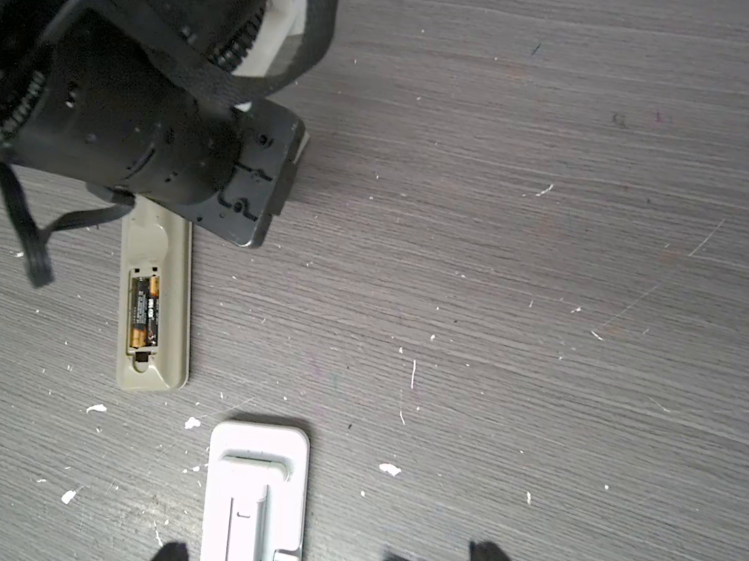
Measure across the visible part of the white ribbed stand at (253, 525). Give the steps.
True size ≈ 6.8 cm
Edge pixels: (201, 521), (305, 530)
Size in the image = √((305 − 201)² + (530 − 521)²) = 104 px
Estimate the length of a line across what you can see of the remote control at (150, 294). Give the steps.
True size ≈ 4.5 cm
Edge pixels: (124, 294), (191, 296)
Size in the image = √((191 − 124)² + (296 − 294)²) = 67 px
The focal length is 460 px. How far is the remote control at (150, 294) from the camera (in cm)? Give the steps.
Depth = focal length × true size ÷ size in the image = 460 × 4.5 ÷ 67 = 30.9 cm
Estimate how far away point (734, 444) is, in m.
0.251
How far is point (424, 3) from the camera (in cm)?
32.1
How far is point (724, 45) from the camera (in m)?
0.279
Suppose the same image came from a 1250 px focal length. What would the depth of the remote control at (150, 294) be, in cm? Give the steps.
Depth = focal length × true size ÷ size in the image = 1250 × 4.5 ÷ 67 = 84.0 cm
